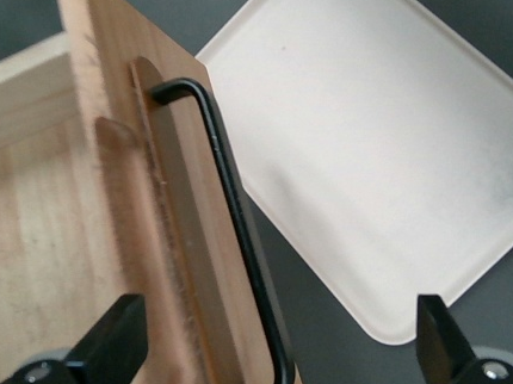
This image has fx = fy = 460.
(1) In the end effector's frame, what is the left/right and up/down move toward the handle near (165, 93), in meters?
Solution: left 0.062 m, up 0.069 m
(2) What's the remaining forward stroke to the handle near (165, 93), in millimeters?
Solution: 89 mm
